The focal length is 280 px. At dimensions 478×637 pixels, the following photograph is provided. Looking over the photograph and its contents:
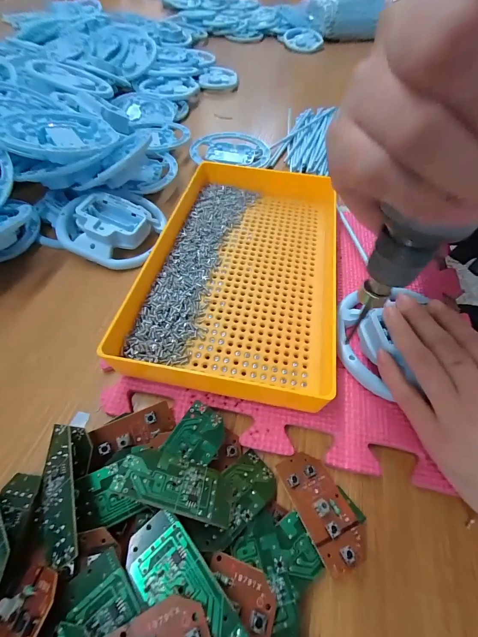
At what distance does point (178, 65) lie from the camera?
1.775 feet

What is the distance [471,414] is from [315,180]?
0.252 m

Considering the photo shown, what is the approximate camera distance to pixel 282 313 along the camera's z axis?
0.753 feet

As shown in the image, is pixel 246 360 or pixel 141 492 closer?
pixel 141 492

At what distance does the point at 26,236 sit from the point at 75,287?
0.270 feet

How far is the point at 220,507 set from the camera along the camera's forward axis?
0.145 meters

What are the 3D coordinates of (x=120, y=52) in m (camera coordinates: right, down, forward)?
(-0.213, -0.478, 0.508)

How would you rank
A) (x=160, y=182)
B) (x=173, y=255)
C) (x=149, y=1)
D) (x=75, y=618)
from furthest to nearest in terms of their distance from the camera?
(x=149, y=1), (x=160, y=182), (x=173, y=255), (x=75, y=618)

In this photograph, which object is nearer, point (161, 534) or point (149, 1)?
point (161, 534)

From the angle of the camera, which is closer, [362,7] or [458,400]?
[458,400]

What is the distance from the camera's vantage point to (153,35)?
24.47 inches

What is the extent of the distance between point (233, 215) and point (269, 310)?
12.6 centimetres

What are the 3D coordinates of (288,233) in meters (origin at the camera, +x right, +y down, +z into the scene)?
(0.050, -0.086, 0.286)

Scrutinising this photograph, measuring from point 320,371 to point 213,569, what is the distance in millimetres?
126

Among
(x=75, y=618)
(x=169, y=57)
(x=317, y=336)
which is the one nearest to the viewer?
(x=75, y=618)

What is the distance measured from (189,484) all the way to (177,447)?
0.074 feet

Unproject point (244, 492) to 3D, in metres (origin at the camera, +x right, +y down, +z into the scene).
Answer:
(0.003, 0.101, 0.164)

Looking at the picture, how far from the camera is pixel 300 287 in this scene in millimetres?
245

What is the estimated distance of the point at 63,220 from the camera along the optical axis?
0.904 ft

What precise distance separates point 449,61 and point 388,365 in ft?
0.554

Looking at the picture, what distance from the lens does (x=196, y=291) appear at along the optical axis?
0.236m

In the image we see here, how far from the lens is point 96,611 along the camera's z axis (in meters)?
0.118

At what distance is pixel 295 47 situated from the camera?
73.8 centimetres
